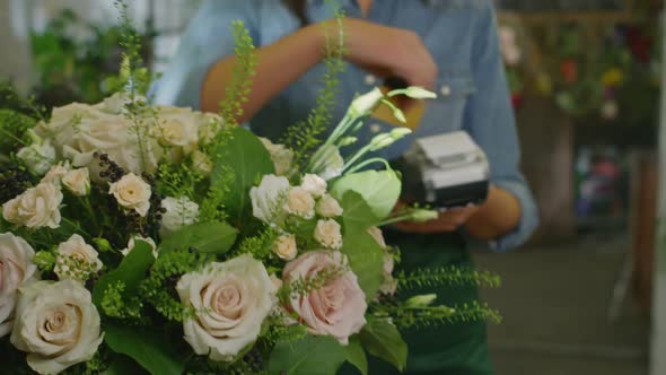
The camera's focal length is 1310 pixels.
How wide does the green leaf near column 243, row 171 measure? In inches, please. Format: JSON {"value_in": 1.7}
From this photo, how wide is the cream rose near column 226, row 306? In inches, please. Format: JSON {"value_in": 3.0}
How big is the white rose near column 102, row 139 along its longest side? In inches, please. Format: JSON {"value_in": 3.6}
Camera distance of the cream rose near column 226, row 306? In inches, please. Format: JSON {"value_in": 35.2}
